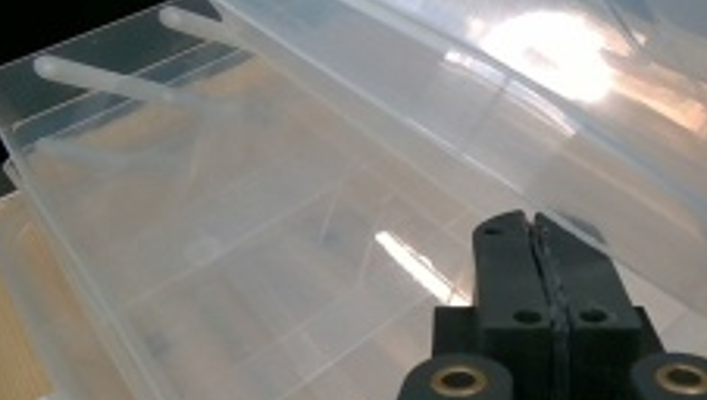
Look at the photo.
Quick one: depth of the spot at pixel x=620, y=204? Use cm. 8.7
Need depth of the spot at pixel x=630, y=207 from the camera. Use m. 0.086
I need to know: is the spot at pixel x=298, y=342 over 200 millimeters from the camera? yes
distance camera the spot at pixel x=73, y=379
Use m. 0.285
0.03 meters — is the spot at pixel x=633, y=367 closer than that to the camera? no
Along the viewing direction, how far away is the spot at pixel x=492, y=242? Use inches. 4.1
